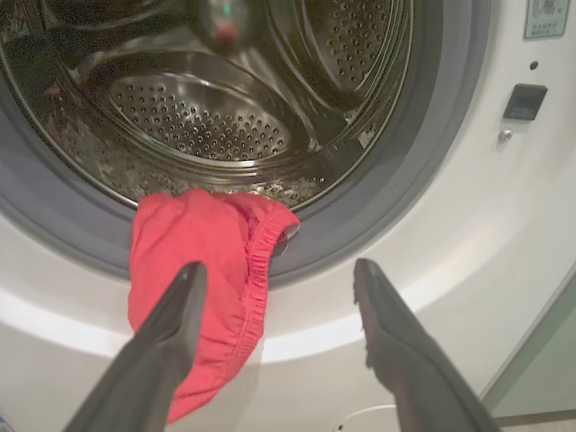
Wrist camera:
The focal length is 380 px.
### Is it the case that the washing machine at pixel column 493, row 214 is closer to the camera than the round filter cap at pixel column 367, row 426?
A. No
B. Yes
B

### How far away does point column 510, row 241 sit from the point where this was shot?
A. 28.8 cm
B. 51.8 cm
A

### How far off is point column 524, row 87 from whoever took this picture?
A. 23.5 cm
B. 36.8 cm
A

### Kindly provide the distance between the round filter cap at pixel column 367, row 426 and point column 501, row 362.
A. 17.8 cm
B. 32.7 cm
A

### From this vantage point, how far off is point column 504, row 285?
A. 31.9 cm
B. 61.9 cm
A

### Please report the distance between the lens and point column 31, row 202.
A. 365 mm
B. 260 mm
B

